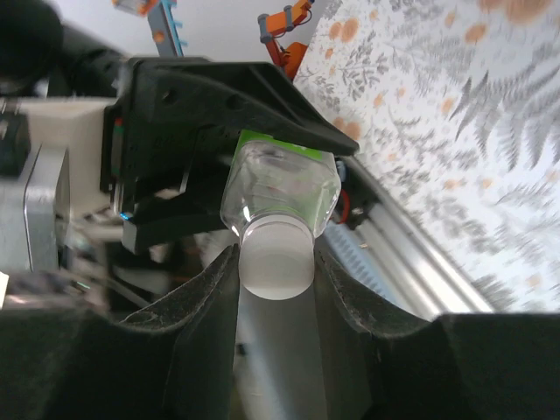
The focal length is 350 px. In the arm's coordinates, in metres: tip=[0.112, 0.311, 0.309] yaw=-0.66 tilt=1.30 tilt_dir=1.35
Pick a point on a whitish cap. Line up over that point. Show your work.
Whitish cap: pixel (275, 261)
Spot straight below the gripper: (558, 265)
Gap right in the image ≈ 0.009 m, after correcting for the viewing angle (in raw pixels, the point is left of the landing spot)
Gap up in the image ≈ -0.005 m
Image right, in the arm's axes = (cos(yaw), sin(yaw)) = (cos(-0.66), sin(-0.66)) = (0.790, -0.613)
Image up, in the arm's axes = (-sin(yaw), cos(yaw)) = (0.613, 0.790)
Move = gap right × image right + gap up × image up = 0.009 × (0.790, -0.613) + (-0.005) × (0.613, 0.790) = (0.004, -0.009) m
Goal = tip + move = (0.112, 0.311) + (0.004, -0.009) = (0.116, 0.302) m
Distance to move = √(0.004² + (-0.009)²) = 0.010 m
Already lined up (within 0.02 m)? 0.010 < 0.02, so yes
